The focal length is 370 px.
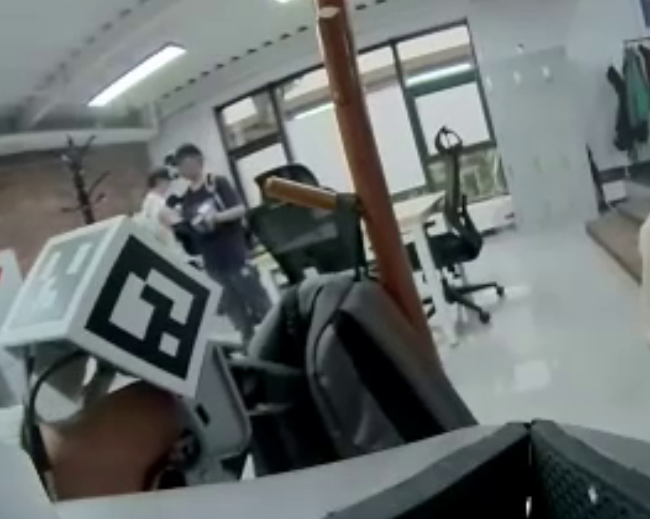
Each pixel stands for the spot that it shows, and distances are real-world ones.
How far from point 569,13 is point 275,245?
3458 millimetres

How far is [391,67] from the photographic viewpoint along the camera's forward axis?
4.021 metres

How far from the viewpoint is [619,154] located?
2.755 meters

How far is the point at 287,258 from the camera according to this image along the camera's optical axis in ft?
6.464

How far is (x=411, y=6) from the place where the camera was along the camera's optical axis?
347.6 centimetres

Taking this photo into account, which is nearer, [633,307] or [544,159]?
[633,307]

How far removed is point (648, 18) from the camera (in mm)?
2296

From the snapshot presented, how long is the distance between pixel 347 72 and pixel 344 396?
26.5cm

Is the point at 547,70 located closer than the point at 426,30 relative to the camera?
Yes

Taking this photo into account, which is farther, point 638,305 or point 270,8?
point 270,8

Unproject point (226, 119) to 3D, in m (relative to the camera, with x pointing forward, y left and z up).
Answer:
(4.866, 1.284, 1.648)

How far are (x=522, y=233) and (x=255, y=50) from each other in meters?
3.654

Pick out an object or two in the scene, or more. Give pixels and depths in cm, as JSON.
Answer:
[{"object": "bag", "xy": [354, 354], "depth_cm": 29.4}]

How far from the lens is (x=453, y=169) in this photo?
192.6 cm

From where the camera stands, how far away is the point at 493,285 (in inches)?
86.41

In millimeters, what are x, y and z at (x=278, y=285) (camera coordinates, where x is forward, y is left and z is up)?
(2178, 251, -137)

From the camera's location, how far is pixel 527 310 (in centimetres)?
183.0

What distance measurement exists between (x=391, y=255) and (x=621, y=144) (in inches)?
145.02
